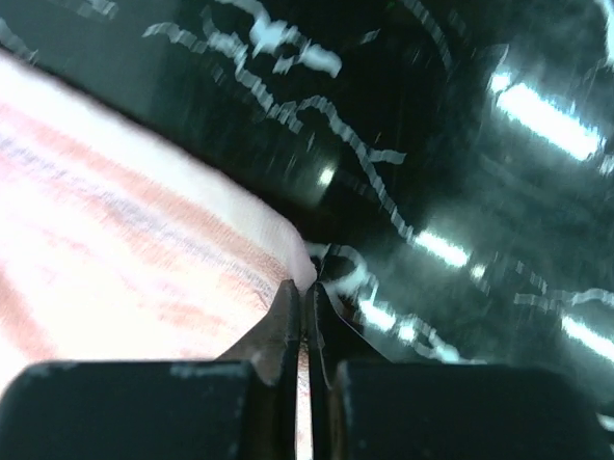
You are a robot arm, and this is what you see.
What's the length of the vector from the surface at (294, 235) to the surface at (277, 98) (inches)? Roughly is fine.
Measured in 3D, the distance from the surface at (294, 235) to the surface at (277, 98) is 2 in.
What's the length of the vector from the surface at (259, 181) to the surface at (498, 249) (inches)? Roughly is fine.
Measured in 3D, the distance from the surface at (259, 181) to the surface at (498, 249) is 3 in.
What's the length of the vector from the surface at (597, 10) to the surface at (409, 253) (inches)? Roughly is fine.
Measured in 3D, the distance from the surface at (597, 10) to the surface at (409, 253) is 3 in.
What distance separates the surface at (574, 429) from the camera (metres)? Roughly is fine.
The distance from the camera to the surface at (574, 429) is 0.03 m.
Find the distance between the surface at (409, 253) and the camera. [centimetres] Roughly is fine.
Measured from the camera, the surface at (409, 253) is 14 cm away.
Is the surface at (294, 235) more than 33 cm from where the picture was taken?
no
